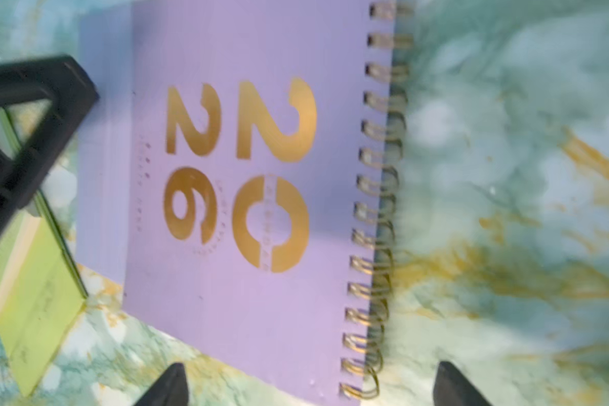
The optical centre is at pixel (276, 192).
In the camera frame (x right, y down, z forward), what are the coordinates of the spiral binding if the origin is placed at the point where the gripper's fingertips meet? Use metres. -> (0.025, -0.006, 0.032)
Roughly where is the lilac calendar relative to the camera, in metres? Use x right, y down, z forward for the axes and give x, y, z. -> (-0.029, -0.020, 0.149)
